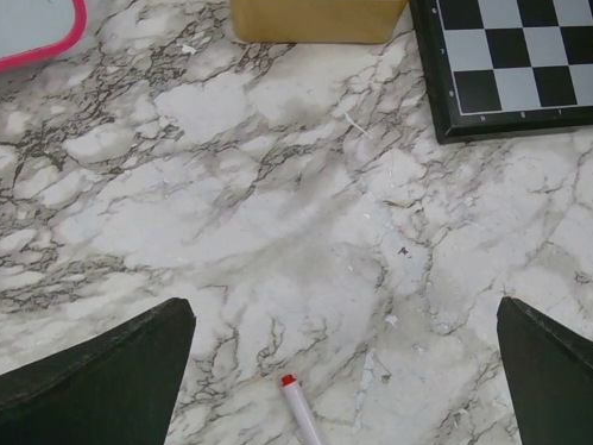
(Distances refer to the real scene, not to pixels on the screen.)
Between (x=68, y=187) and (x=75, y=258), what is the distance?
4.4cm

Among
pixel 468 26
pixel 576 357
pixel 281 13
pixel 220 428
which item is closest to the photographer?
pixel 576 357

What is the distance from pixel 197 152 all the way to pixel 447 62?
18.2 centimetres

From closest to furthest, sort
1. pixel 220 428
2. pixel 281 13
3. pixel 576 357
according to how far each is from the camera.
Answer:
1. pixel 576 357
2. pixel 220 428
3. pixel 281 13

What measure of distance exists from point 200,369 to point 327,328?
8.0 cm

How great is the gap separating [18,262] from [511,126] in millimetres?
327

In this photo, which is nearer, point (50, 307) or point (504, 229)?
point (50, 307)

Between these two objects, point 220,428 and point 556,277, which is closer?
point 220,428

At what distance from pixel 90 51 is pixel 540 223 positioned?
0.324 metres

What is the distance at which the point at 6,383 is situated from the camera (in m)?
0.092

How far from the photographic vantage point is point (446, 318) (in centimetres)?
33.5

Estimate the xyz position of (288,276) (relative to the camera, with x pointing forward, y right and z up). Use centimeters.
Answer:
(33.1, -0.4, -3.5)

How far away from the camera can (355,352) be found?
325 mm

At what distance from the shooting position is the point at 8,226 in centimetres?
32.3

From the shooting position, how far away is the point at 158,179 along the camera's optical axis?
1.104 ft

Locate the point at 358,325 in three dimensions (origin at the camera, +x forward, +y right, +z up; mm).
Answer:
(329, 40, -67)

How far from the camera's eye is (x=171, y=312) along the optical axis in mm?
137

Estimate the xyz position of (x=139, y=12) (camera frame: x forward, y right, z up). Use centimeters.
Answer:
(35.8, -10.1, 13.7)

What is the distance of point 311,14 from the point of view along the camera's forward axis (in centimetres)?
33.3

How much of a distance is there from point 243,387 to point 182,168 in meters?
0.141

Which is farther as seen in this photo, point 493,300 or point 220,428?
point 493,300

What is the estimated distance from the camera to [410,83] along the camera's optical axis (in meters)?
0.367

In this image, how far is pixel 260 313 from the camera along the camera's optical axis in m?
0.325
